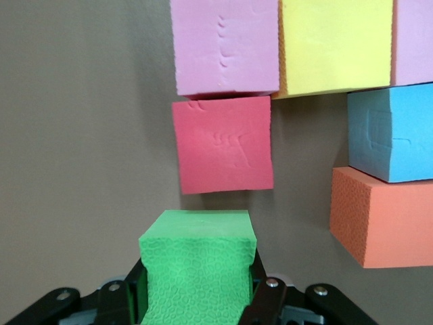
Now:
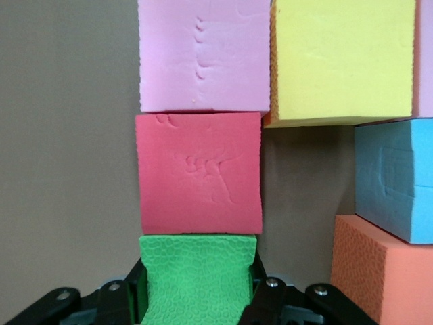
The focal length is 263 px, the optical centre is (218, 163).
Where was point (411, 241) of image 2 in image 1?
[389, 181]
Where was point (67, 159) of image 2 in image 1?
[106, 138]
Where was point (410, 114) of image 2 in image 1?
[389, 84]
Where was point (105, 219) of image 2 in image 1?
[143, 185]
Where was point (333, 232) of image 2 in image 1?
[331, 181]
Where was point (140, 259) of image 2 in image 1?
on the gripper
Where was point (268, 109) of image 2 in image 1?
[278, 89]
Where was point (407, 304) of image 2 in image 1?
[385, 225]
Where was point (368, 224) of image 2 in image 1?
[358, 172]
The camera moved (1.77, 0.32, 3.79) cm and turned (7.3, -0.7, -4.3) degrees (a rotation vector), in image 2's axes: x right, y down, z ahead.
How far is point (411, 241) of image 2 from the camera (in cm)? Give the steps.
Match in image 1: (389, 181)
Lens distortion: small
Without the rotation = (389, 181) rotated by (-7.3, 0.7, 4.3) degrees = (394, 229)
Shift in x = 394 - 411 = -17 px
Pixels from centre = 394 - 218 = 176 px
Depth = (focal length * move right - pixels from centre * move ahead) / shift = (263 * 1.77 - 176 * 3.79) / (-17) = (465.51 - 667.04) / (-17) = -201.53 / (-17) = 11.9 cm
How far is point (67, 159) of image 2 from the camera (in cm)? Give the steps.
Match in image 1: (106, 138)
Lens distortion: small
Without the rotation = (106, 138) rotated by (-7.3, 0.7, 4.3) degrees = (111, 163)
Shift in x = 111 - 67 = 44 px
Pixels from centre = 111 - 218 = -107 px
Depth = (focal length * move right - pixels from centre * move ahead) / shift = (263 * 1.77 - (-107) * 3.79) / 44 = (465.51 - (-405.53)) / 44 = 871.04 / 44 = 19.8 cm
